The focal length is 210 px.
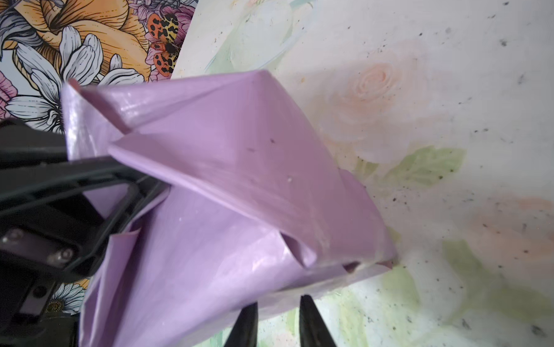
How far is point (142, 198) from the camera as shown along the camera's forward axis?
0.101 m

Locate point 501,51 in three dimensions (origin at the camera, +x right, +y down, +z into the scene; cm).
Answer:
(16.0, -8.1, 15.3)

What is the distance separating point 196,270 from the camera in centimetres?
7.7

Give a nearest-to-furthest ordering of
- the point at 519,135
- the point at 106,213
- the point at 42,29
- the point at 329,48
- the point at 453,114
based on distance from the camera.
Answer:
the point at 106,213
the point at 519,135
the point at 453,114
the point at 329,48
the point at 42,29

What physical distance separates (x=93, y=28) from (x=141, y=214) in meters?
0.618

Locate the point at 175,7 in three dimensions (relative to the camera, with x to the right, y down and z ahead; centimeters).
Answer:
(-28.2, -42.9, 61.2)

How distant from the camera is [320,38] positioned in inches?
10.54

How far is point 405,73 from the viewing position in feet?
0.624

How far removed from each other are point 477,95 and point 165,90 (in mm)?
204

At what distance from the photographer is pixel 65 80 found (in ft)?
1.551

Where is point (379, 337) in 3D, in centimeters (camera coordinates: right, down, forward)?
(7.5, 11.1, 14.3)

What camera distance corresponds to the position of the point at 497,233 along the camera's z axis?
0.126m

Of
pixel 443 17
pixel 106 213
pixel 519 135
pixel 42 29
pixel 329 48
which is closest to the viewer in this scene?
pixel 106 213

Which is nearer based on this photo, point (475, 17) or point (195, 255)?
point (195, 255)

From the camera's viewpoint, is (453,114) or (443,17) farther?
(443,17)

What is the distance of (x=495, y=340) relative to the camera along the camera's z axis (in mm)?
112

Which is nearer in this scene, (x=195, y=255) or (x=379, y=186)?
(x=195, y=255)

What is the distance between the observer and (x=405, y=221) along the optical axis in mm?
156

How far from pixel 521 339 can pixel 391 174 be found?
0.370 feet

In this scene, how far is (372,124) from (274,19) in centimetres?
25.4

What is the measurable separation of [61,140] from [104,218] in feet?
0.135

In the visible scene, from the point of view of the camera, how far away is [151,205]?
3.97 inches

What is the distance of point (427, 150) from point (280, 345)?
0.204 metres
